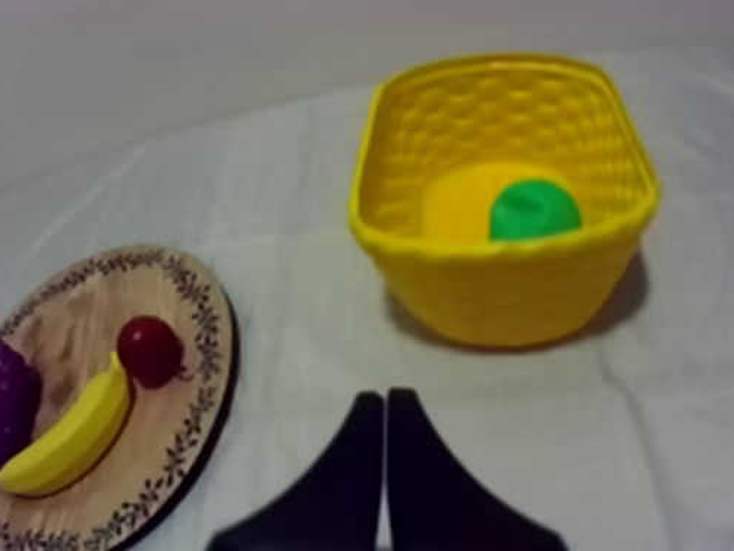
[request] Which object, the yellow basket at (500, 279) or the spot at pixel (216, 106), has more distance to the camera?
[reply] The spot at pixel (216, 106).
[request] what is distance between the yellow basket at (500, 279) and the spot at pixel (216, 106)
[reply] 489 mm.
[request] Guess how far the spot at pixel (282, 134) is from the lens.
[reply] 600 mm.
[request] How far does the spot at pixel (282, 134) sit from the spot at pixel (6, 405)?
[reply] 389 mm.
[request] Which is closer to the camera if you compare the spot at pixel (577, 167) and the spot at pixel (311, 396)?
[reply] The spot at pixel (311, 396).
